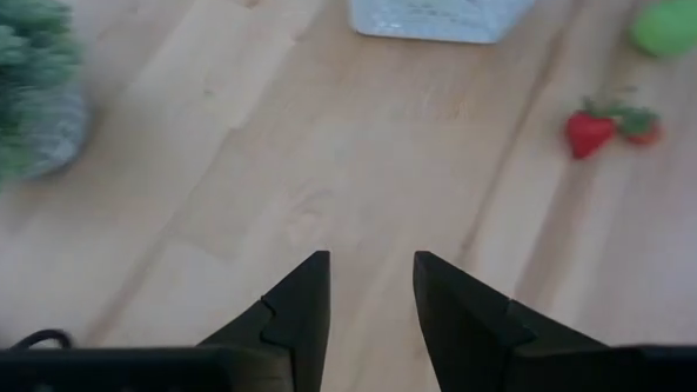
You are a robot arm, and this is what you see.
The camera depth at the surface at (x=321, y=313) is 8 cm.
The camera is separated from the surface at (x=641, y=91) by 32 cm.
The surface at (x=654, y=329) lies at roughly 27 cm from the camera.
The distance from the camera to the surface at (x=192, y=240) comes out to 27 cm.
